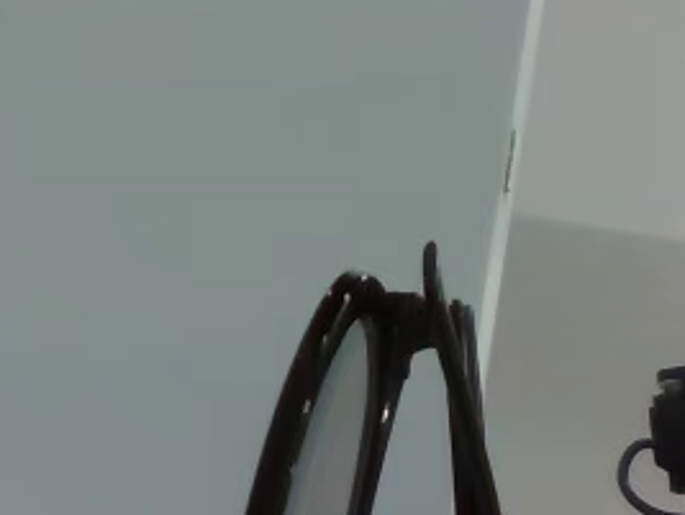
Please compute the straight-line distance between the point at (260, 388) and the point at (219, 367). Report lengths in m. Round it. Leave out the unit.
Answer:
0.03
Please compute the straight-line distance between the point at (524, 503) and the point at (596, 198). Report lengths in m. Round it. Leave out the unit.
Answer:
0.45
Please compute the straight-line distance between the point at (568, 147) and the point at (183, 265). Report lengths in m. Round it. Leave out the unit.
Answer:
1.32
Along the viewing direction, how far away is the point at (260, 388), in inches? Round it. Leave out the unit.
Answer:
34
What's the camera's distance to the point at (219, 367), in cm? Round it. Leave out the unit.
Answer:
88
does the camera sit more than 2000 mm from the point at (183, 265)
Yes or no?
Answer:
No
